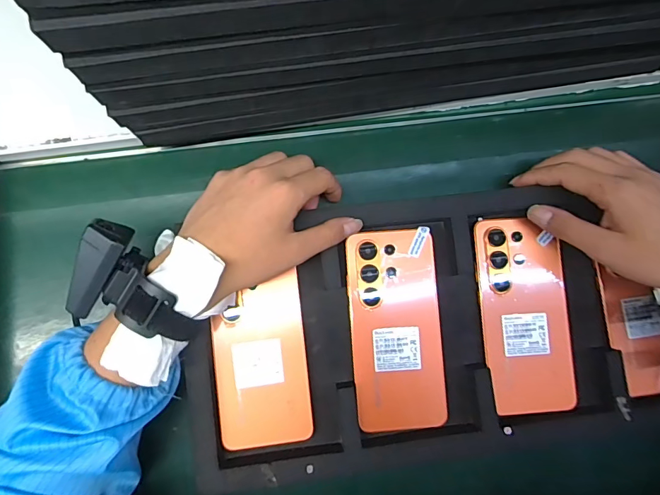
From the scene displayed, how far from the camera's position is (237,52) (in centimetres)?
27.5

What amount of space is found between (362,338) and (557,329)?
17.5 cm

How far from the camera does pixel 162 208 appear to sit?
390 mm

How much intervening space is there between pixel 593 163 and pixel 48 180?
477mm

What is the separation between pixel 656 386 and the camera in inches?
14.81

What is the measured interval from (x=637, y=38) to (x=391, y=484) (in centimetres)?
43.4

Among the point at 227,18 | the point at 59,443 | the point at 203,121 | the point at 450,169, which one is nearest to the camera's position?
the point at 227,18

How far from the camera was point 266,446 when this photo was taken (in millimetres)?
355

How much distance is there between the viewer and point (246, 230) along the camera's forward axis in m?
0.311

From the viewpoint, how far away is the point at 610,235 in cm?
33.6

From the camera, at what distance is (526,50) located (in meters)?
0.334

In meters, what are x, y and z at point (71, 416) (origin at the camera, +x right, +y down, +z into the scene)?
(-0.174, 0.114, 0.288)

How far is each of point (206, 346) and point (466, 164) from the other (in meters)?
0.287

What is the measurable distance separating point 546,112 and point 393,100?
168 mm

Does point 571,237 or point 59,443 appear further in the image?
point 571,237

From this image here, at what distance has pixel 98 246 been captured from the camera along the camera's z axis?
0.983ft

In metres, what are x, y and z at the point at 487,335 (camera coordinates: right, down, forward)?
(0.139, 0.077, 0.376)

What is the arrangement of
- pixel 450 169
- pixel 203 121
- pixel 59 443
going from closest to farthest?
pixel 59 443 → pixel 203 121 → pixel 450 169

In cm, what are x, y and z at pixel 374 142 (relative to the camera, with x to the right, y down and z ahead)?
(4.2, -9.9, 40.5)

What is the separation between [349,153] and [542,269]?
0.203 metres

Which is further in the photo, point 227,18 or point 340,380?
point 340,380

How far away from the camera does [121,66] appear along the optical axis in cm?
27.0

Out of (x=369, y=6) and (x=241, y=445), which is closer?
(x=369, y=6)
